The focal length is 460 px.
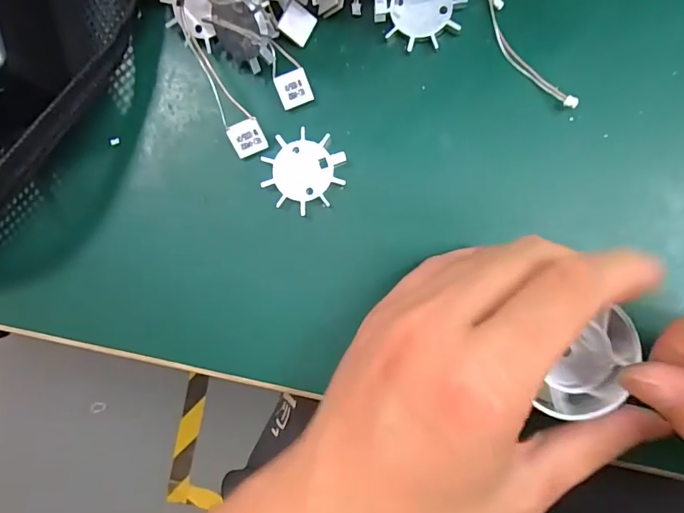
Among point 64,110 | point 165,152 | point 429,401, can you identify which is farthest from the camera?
point 165,152

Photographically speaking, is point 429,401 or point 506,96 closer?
point 429,401

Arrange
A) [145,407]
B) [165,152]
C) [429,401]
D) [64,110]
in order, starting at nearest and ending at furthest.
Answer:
[429,401]
[64,110]
[165,152]
[145,407]

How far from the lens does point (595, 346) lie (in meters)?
0.178

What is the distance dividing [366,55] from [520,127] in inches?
3.22

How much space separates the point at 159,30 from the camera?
239 mm

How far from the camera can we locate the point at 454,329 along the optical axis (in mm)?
145

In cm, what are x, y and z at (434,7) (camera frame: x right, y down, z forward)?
(4.4, -11.7, 21.7)

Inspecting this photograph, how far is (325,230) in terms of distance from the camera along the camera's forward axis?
22.5 cm

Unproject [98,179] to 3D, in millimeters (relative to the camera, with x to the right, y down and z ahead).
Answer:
(-123, -39, 233)

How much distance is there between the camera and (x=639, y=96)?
0.700 feet

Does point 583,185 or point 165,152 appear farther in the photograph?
point 165,152

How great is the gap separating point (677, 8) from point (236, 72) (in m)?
0.210

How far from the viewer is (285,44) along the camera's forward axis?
225 mm

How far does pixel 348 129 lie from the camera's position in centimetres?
22.2

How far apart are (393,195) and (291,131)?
58mm

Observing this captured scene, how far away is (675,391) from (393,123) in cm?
15.3

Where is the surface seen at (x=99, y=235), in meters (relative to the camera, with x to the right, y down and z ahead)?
(-0.127, -0.011, 0.242)

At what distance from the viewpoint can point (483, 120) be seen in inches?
8.68

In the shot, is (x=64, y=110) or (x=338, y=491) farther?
(x=64, y=110)

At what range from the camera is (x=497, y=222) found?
0.221m

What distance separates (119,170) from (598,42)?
0.241 metres

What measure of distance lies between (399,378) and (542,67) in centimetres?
16.4
